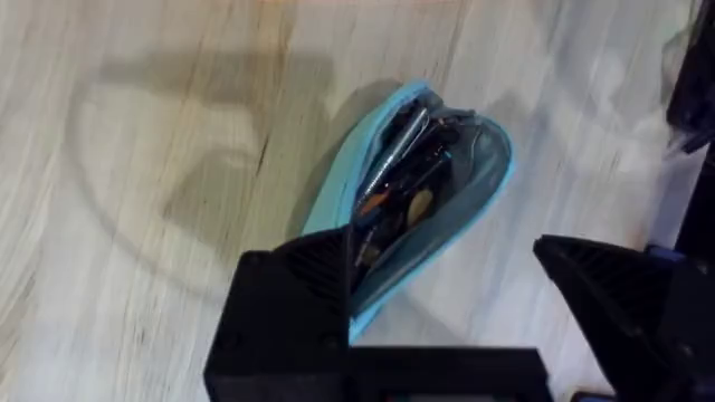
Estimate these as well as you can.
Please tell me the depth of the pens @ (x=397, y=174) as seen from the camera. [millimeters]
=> 315 millimeters or so.
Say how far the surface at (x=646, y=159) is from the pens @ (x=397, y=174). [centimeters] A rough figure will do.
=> Looks like 29 centimeters.
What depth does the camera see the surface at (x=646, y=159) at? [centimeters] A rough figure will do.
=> The camera is 42 centimeters from the surface at (x=646, y=159).
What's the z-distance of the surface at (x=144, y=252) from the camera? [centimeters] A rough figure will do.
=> 32 centimeters.
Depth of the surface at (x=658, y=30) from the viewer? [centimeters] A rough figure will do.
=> Depth: 40 centimeters.
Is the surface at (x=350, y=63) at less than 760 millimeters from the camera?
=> Yes.
